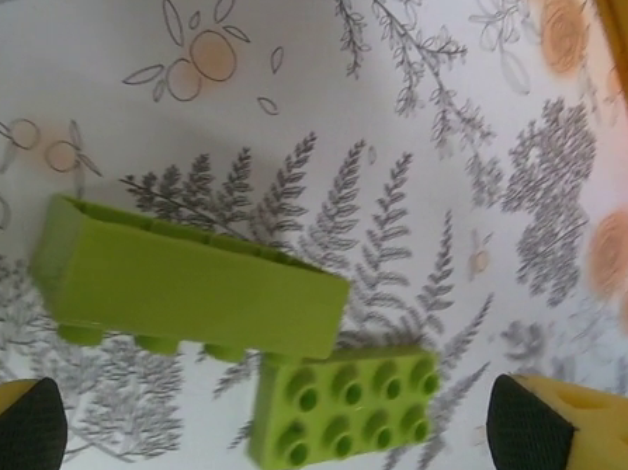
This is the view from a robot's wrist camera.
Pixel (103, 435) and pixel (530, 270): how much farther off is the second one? 91 mm
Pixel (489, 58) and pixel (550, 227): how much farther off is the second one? 41 mm
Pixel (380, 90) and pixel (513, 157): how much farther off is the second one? 43 mm
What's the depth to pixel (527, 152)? 210 mm
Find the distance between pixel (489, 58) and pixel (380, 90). 50 mm
